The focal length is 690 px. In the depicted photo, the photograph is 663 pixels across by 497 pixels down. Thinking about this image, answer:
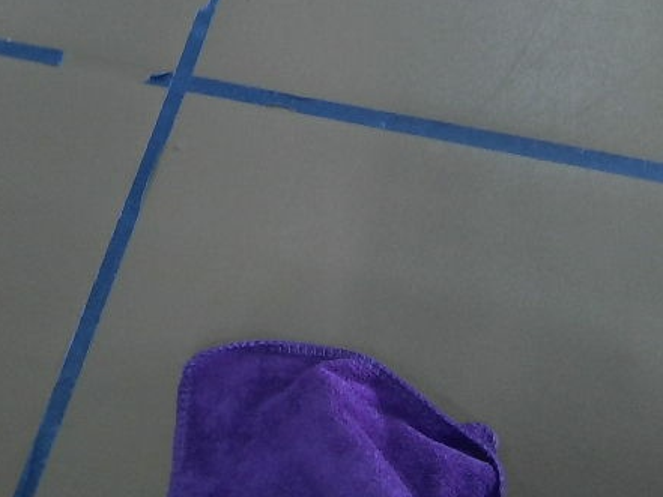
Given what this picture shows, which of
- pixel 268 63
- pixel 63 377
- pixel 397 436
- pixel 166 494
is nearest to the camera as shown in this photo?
pixel 397 436

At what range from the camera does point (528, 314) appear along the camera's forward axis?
31.5cm

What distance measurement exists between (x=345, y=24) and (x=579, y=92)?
12.7 cm

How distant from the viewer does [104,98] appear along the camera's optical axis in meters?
0.378

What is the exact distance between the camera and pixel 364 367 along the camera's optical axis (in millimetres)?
307

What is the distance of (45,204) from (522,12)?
0.267 metres

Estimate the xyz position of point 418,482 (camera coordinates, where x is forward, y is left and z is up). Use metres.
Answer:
(0.283, -0.035, -0.095)

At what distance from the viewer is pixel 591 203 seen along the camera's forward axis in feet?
1.064

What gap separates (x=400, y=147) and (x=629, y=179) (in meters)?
0.110

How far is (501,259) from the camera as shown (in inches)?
12.74

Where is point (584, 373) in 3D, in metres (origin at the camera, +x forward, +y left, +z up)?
(0.305, -0.111, -0.055)

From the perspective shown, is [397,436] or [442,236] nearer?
[397,436]

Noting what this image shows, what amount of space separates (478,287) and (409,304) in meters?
0.033

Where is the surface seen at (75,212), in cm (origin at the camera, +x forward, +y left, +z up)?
(36.1, 13.1, 1.9)

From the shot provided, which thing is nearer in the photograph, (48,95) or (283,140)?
(283,140)

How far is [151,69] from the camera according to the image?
37.9cm

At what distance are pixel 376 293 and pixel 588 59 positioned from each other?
0.525 feet

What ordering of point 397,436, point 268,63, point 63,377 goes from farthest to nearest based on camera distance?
point 268,63 > point 63,377 > point 397,436

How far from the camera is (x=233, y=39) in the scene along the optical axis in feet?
1.234

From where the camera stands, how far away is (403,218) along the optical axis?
13.21 inches

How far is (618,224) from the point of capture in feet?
1.050

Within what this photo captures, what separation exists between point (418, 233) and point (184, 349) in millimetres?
125
